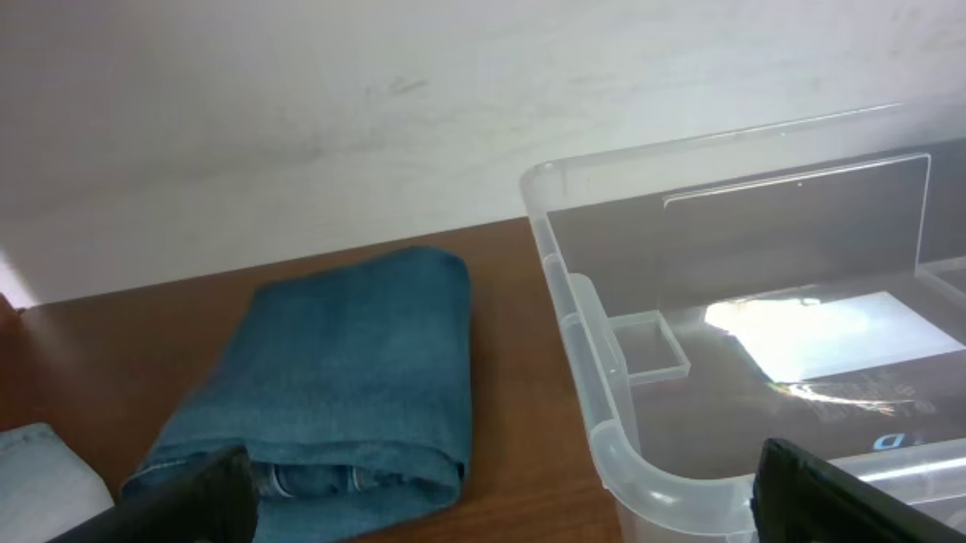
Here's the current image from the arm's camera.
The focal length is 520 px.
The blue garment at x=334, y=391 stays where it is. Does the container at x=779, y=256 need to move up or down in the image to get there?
down
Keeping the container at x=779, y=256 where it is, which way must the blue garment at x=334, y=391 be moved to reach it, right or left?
right
